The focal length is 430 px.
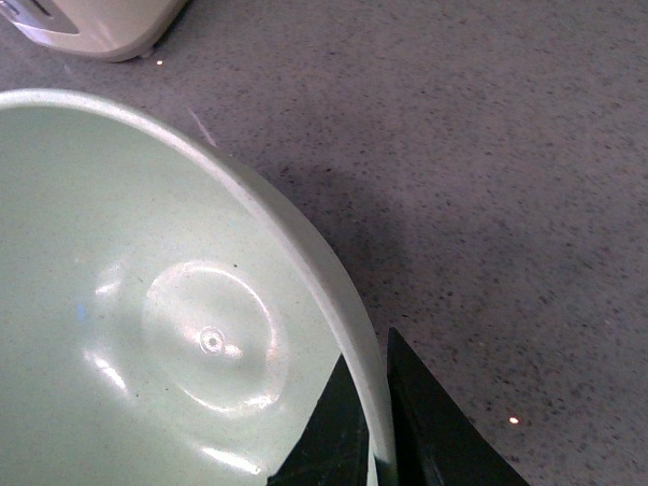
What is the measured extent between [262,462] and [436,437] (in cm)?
9.3

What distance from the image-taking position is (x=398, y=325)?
24.1cm

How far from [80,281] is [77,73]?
0.33 metres

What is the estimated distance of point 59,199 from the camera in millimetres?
129

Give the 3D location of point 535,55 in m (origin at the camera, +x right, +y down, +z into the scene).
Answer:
(0.141, -0.125, 0.282)

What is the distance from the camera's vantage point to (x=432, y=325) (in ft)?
0.78

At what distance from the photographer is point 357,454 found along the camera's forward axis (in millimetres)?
63

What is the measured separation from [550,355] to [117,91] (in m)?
0.38

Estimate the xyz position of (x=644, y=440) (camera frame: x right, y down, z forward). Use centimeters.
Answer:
(14.9, 9.2, 19.5)

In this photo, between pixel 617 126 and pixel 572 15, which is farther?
pixel 572 15

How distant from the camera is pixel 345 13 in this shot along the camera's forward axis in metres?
0.34

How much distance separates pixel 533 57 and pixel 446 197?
4.61 inches

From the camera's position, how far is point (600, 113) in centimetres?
25.7

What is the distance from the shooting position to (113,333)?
6.06 inches

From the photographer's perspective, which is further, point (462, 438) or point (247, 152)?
point (247, 152)

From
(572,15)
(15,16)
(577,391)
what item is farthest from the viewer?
(15,16)

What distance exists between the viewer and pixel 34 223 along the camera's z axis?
13.2 centimetres

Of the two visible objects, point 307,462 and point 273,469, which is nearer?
point 307,462

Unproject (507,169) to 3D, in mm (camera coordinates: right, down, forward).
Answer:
(112, -45, 258)

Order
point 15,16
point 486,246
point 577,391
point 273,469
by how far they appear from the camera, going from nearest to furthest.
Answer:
point 273,469 < point 577,391 < point 486,246 < point 15,16

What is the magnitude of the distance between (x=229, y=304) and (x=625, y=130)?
25.0 centimetres

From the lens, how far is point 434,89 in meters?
0.29

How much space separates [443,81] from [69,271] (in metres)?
0.25
